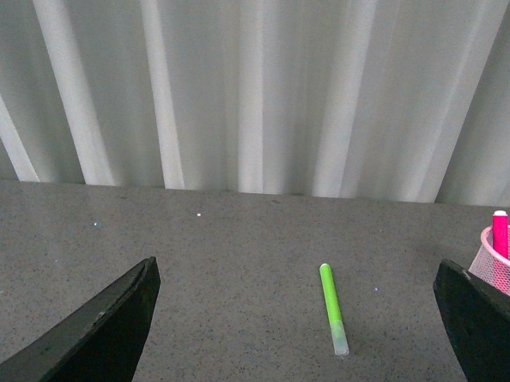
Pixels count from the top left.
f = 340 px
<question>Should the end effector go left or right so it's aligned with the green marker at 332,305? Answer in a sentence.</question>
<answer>For alignment with the green marker at 332,305, the direction of travel is right.</answer>
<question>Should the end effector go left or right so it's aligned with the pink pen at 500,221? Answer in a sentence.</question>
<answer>For alignment with the pink pen at 500,221, the direction of travel is right.</answer>
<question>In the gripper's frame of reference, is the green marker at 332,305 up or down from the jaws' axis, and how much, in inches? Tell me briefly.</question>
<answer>Move 9.9 inches down.</answer>
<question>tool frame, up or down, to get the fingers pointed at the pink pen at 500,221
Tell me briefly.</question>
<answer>Go down.</answer>
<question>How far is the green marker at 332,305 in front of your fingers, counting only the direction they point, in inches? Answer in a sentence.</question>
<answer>Only counting the approach direction, the green marker at 332,305 is forward of the fingertip plane by 8.7 inches.</answer>
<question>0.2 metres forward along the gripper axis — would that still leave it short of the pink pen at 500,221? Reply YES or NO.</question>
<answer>YES</answer>
